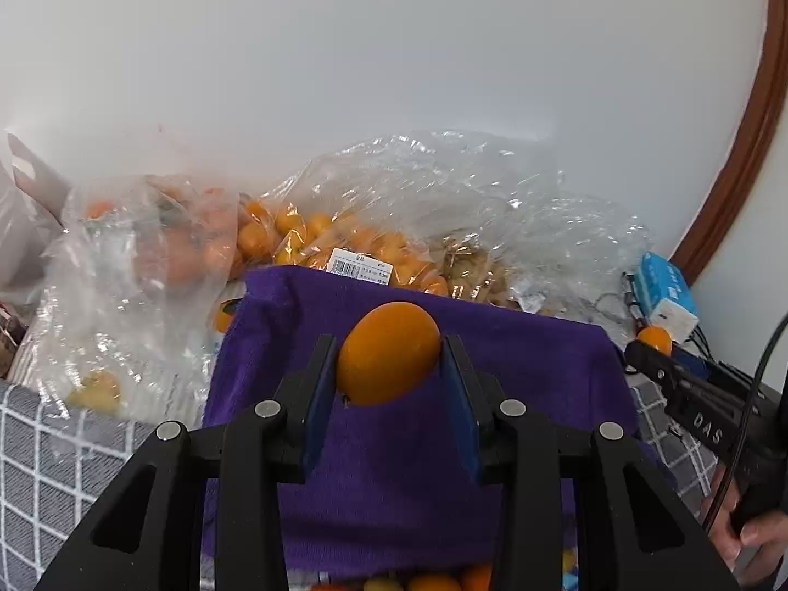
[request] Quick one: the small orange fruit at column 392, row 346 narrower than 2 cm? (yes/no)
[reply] no
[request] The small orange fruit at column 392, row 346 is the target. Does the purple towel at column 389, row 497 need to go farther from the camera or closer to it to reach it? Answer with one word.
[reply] closer
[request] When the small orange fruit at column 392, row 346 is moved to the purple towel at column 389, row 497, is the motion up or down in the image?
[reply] down
